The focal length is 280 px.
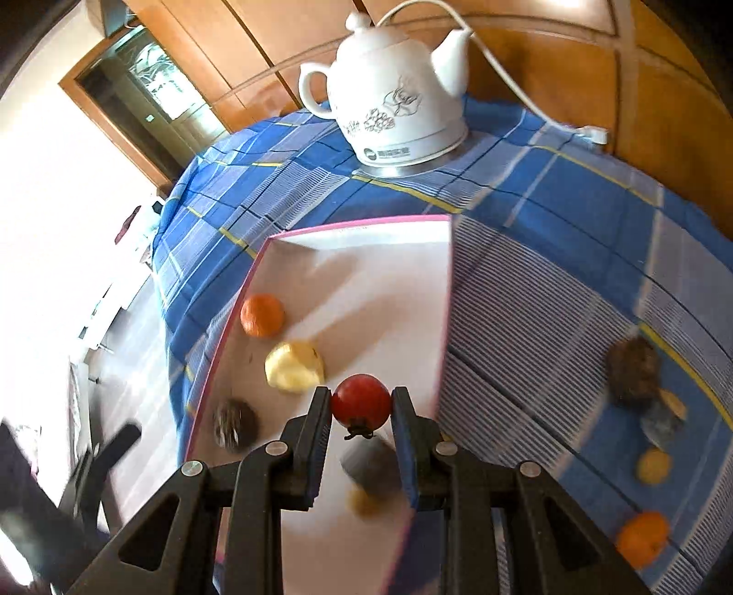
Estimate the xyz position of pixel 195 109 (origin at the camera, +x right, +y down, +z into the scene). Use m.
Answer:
(-2.326, -2.971, 2.605)

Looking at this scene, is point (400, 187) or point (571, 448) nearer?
point (571, 448)

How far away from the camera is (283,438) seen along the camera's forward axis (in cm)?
8.6

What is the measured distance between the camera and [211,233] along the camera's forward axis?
429 mm

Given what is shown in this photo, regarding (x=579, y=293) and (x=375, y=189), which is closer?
(x=579, y=293)

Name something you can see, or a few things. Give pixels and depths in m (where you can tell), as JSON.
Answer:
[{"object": "rough brown fruit", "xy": [635, 367]}, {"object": "small red tomato", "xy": [360, 402], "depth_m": 0.104}, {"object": "small yellow fruit", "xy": [652, 466]}]

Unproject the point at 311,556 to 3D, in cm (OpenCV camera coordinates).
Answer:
(-3.5, 16.7, 14.5)

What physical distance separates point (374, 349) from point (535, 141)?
0.312 meters

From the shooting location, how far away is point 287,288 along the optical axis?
0.268 metres

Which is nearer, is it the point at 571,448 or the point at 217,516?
the point at 217,516

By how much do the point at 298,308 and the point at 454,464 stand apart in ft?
0.669

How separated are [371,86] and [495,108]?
0.218 meters

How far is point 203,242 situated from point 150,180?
2294mm

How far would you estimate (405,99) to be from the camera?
0.671 ft

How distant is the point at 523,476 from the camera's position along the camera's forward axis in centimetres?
6.3

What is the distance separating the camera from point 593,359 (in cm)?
14.1

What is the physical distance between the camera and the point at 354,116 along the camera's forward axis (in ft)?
0.778

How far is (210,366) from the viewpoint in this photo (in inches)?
9.65
